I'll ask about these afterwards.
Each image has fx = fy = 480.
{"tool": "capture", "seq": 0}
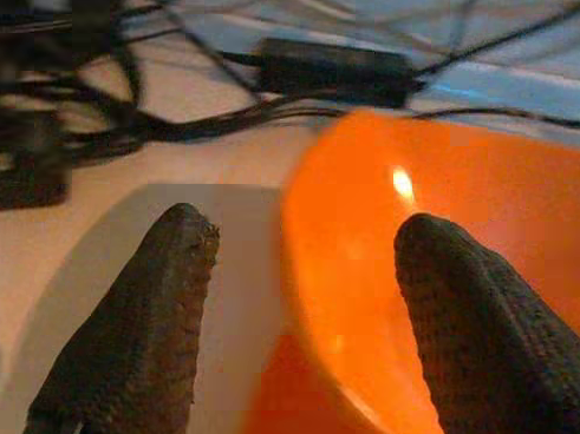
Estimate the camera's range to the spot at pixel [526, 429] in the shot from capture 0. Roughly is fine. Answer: Around 6 cm.
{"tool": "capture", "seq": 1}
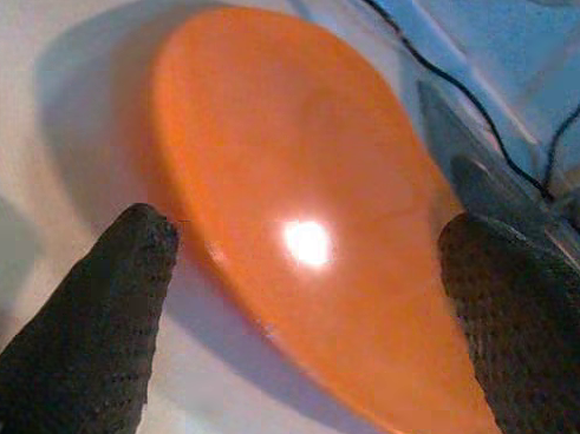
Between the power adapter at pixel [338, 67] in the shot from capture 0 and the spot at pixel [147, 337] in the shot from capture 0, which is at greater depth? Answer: The power adapter at pixel [338, 67] in the shot from capture 0.
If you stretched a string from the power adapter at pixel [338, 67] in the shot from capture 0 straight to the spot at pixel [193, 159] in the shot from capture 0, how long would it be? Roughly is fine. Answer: Around 16 cm.
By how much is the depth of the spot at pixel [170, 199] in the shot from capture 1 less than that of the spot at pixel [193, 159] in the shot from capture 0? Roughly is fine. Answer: 16 cm.
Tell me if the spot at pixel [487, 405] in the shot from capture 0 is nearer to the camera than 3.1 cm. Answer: No.
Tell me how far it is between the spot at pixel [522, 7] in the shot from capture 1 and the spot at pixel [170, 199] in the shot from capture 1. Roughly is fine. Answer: Around 47 cm.
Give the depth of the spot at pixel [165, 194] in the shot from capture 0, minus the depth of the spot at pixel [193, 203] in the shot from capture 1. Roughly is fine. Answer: 14 cm.
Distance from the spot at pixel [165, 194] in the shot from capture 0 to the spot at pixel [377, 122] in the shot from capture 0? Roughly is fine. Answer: Around 13 cm.
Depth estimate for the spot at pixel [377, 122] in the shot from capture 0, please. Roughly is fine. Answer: Around 23 cm.
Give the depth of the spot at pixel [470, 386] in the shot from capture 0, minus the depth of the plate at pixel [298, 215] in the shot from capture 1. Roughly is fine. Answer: -13 cm.
